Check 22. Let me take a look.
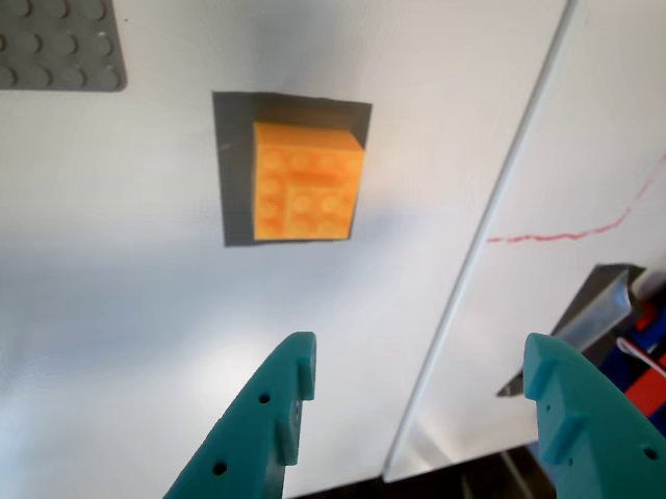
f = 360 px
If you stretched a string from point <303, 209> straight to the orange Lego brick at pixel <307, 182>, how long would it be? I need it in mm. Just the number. 7
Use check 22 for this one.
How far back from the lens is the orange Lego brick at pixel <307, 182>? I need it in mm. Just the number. 88
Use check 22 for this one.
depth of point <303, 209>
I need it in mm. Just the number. 91
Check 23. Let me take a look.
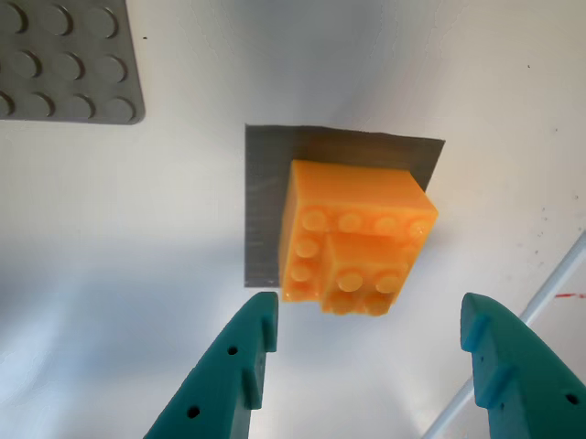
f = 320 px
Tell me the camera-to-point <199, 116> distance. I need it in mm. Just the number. 62
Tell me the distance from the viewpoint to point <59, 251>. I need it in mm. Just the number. 77
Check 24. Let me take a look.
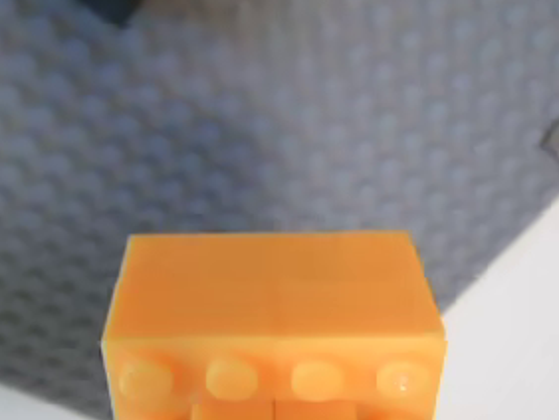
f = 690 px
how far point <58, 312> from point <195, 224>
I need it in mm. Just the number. 41
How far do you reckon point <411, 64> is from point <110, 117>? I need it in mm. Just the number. 65
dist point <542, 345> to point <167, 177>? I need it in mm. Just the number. 118
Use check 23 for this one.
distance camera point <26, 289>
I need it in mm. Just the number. 83
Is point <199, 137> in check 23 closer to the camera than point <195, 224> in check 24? Yes
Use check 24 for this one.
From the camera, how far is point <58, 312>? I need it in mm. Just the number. 167
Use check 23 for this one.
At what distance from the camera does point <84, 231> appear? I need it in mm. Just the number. 75
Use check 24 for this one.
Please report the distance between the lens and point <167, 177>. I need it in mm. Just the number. 157
